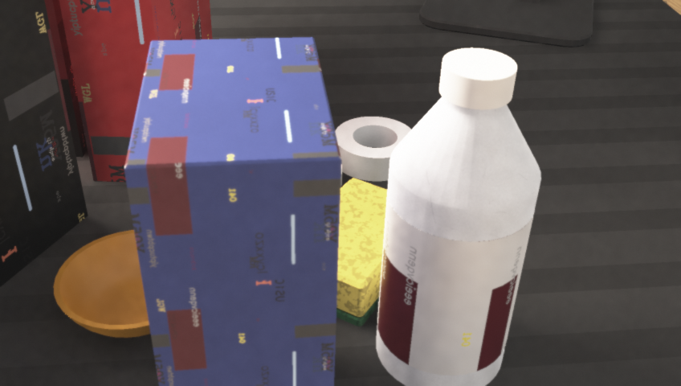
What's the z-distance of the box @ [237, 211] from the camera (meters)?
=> 0.23 metres.
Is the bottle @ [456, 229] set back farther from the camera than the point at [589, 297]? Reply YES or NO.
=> NO.
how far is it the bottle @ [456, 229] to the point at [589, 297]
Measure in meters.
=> 0.16 metres.
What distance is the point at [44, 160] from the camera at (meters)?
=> 0.43 metres.
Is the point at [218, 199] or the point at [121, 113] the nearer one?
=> The point at [218, 199].
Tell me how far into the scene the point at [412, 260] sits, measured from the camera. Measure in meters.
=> 0.33 metres.
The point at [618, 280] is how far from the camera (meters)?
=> 0.45 metres.
